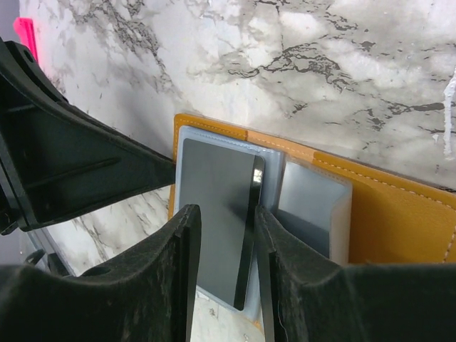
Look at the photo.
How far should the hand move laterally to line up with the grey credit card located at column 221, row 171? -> left: 0.3 cm
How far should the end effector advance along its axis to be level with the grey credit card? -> 2.2 cm
